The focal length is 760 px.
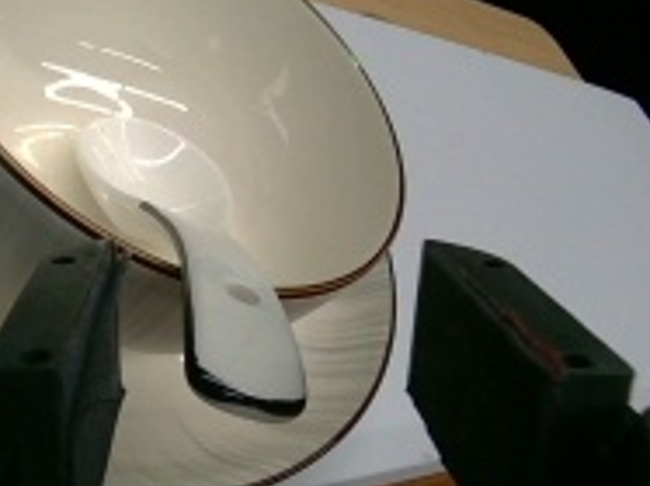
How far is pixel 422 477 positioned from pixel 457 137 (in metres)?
0.201

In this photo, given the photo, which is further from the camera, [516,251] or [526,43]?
[526,43]

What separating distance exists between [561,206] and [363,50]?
13.0 centimetres

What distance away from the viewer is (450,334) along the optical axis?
9.6 centimetres

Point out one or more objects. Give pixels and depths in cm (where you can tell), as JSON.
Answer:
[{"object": "white ceramic spoon", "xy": [196, 275]}, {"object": "cream brown-rimmed bowl", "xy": [224, 74], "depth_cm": 23.3}]

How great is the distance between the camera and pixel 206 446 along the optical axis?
192 mm

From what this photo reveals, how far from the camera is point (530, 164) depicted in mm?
423

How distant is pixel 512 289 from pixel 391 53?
1.108 ft

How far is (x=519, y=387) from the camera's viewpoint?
0.269 ft

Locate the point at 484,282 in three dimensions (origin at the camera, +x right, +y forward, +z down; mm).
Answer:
(19, 95, 5)

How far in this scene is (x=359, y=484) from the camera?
230 mm

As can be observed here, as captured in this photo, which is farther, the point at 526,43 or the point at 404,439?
the point at 526,43

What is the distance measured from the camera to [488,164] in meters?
0.399

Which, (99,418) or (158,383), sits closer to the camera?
(99,418)

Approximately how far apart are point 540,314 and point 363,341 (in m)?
0.147

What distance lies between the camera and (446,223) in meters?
0.343

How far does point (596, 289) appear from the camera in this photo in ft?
1.249

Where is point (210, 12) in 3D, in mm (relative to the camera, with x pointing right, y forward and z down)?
(-35, 230, -71)
